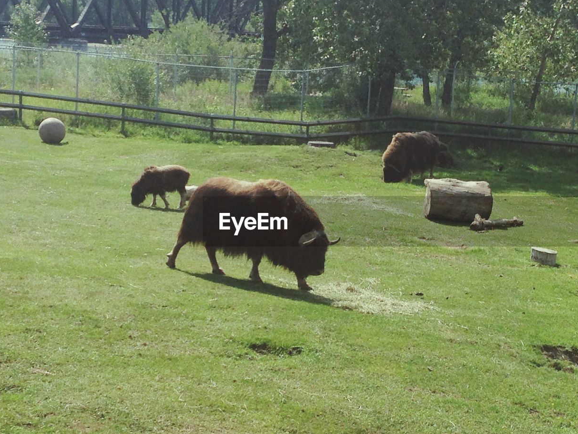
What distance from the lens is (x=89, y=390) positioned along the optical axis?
6827 millimetres

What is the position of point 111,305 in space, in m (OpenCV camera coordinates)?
(-1.95, 0.97, 8.99)

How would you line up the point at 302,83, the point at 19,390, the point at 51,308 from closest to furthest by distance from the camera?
the point at 19,390 < the point at 51,308 < the point at 302,83

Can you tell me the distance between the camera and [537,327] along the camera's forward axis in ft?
35.2

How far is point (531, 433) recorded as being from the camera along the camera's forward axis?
743 centimetres

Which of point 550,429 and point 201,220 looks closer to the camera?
point 550,429

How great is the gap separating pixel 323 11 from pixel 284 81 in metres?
3.01

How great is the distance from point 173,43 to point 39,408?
40652mm

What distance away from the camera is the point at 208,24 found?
195 feet

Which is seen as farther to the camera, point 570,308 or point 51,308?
point 570,308

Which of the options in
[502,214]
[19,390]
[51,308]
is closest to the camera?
[19,390]

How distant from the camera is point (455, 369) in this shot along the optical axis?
860 centimetres

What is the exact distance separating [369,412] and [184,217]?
512 cm

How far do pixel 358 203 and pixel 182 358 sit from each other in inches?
503

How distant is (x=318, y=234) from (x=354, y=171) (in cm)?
1388

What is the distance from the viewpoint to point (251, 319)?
9.10 meters

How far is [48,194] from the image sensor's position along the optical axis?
683 inches

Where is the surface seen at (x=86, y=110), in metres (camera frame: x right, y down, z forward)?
(-7.74, -4.08, 31.37)

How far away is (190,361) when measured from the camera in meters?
7.77

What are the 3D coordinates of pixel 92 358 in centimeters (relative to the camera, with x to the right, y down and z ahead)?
(-180, 130, 750)

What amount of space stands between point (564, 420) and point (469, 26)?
2476cm

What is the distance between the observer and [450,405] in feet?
25.2

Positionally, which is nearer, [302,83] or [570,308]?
[570,308]
